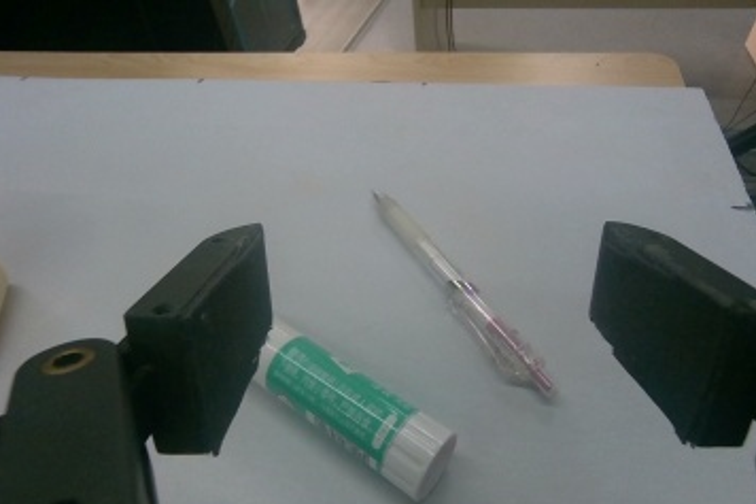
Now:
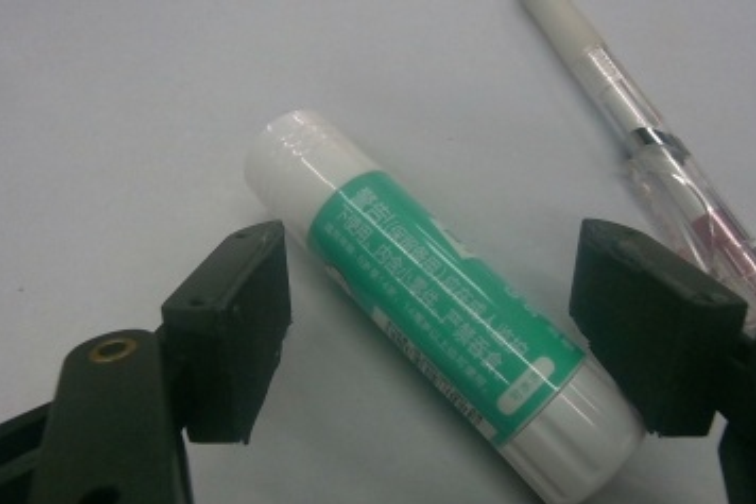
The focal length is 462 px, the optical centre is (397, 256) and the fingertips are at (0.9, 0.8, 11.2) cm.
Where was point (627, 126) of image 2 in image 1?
[445, 280]
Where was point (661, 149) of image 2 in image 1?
[461, 290]
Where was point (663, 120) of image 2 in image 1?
[463, 273]
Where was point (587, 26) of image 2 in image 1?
[416, 227]
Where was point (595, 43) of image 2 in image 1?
[422, 236]
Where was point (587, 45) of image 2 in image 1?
[418, 238]
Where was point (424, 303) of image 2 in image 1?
[329, 401]
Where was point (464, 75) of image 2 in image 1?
[351, 267]
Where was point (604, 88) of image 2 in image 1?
[430, 260]
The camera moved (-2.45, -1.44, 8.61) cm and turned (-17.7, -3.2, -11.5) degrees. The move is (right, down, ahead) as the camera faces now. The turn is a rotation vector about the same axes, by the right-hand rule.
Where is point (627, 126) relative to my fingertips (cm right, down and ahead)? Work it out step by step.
Match in image 1: (445, 280)
Lens distortion: small
Without the rotation = (445, 280) rotated by (17.7, 3.2, 11.5) degrees = (482, 148)
Parallax in x = 482 - 627 = -145 px
Pixels from centre = 482 - 397 = 85 px
Depth = (focal length * move right - pixels from centre * move ahead) / parallax = (462 * (-2.45) - 85 * 8.61) / (-145) = (-1131.9 - 731.85) / (-145) = -1863.75 / (-145) = 12.9 cm
Right of the camera = (x - centre x) * depth / focal length = (627 - 397) * 12.9 / 462 = 6.4 cm
Down from the camera = (y - centre y) * depth / focal length = (126 - 256) * 12.9 / 462 = -3.6 cm
From the fingertips = (right, down, depth) - fingertips = (6.4, -3.6, 12.9) - (0.9, 0.8, 11.2) = (5.5, -4.4, 1.7) cm
Between the fingers? no
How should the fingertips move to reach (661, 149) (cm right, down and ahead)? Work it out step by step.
Match in image 1: (461, 290)
Lens distortion: small
Without the rotation = (461, 290) rotated by (17.7, 3.2, 11.5) degrees = (496, 161)
Parallax in x = 496 - 661 = -165 px
Pixels from centre = 496 - 397 = 99 px
Depth = (focal length * move right - pixels from centre * move ahead) / parallax = (462 * (-2.45) - 99 * 8.61) / (-165) = (-1131.9 - 852.39) / (-165) = -1984.29 / (-165) = 12.0 cm
Right of the camera = (x - centre x) * depth / focal length = (661 - 397) * 12.0 / 462 = 6.9 cm
Down from the camera = (y - centre y) * depth / focal length = (149 - 256) * 12.0 / 462 = -2.8 cm
From the fingertips = (right, down, depth) - fingertips = (6.9, -2.8, 12.0) - (0.9, 0.8, 11.2) = (6.0, -3.6, 0.8) cm
Between the fingers? no
